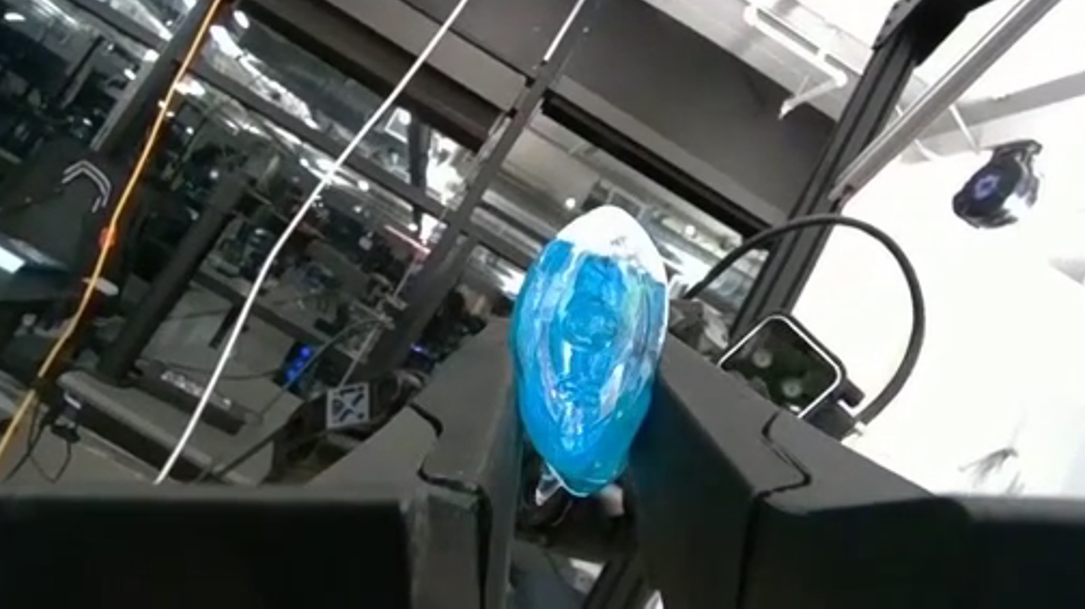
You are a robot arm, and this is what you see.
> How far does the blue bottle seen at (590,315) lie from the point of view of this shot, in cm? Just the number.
8.3
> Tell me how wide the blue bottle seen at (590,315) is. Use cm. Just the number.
1.8
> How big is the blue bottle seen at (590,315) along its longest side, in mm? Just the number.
34
